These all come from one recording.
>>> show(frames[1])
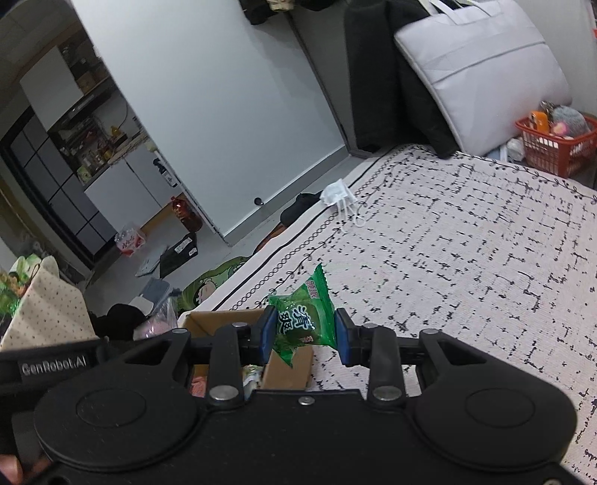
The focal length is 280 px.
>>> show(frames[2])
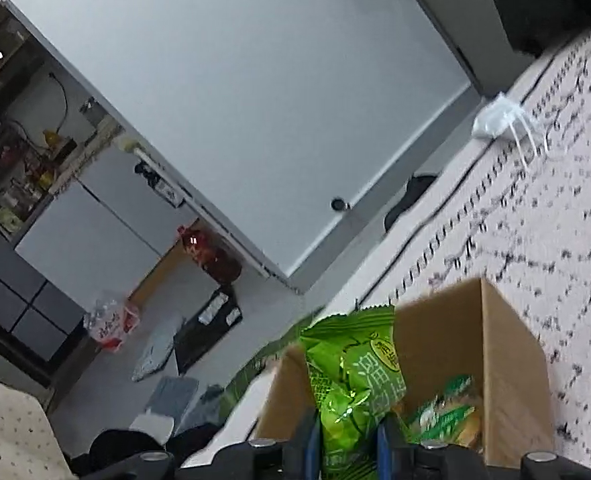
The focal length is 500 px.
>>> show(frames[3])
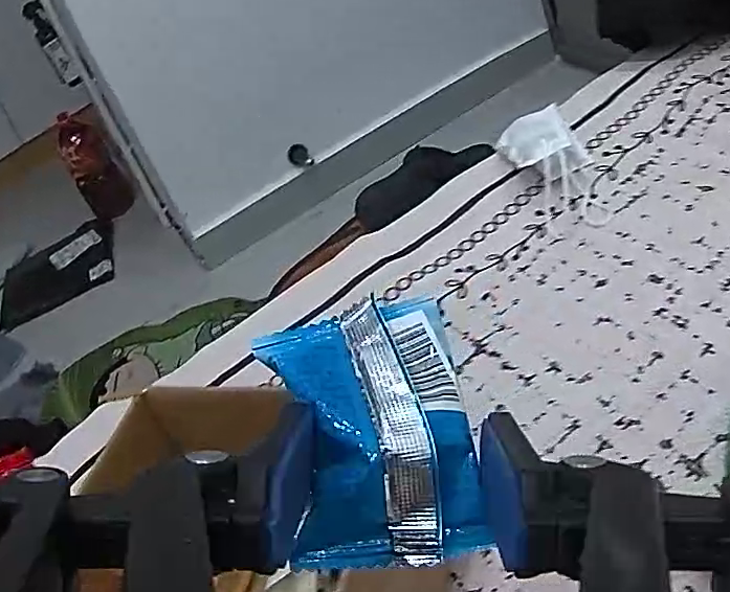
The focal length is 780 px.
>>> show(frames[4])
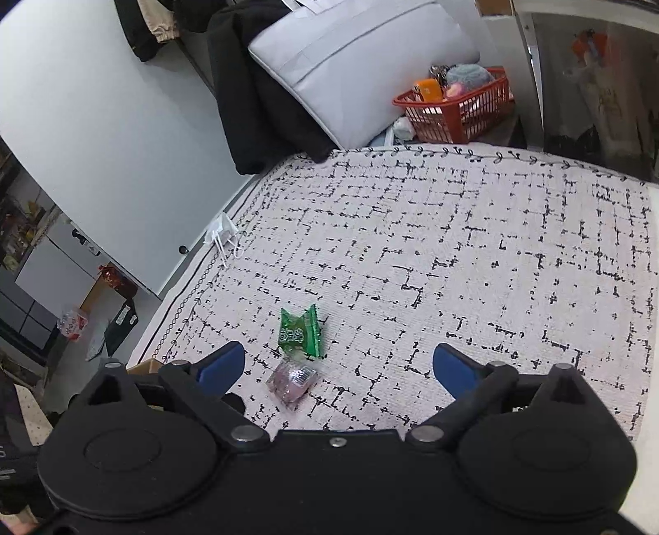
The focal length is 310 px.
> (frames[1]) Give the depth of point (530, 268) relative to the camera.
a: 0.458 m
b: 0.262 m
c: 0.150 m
b
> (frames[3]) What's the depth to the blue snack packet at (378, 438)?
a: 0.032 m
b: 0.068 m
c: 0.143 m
c
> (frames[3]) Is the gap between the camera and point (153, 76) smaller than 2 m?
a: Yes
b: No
a
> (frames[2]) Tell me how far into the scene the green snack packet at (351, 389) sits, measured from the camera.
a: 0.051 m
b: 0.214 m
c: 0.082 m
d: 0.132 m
d
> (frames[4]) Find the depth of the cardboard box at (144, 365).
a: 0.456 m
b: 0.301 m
b
